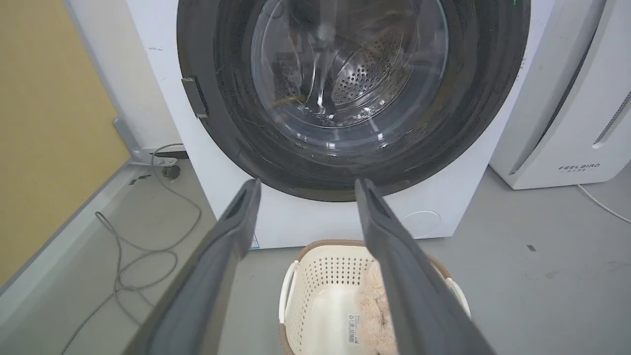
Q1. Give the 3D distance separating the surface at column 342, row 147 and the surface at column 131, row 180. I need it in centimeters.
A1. Approximately 100.4 cm.

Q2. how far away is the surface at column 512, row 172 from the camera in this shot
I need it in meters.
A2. 0.786 m.

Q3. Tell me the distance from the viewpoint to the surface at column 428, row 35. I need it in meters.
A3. I'd estimate 0.372 m.

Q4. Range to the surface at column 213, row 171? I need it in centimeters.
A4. I'd estimate 49.3 cm.

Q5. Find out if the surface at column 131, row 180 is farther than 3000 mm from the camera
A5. no

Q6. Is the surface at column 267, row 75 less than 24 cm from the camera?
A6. no

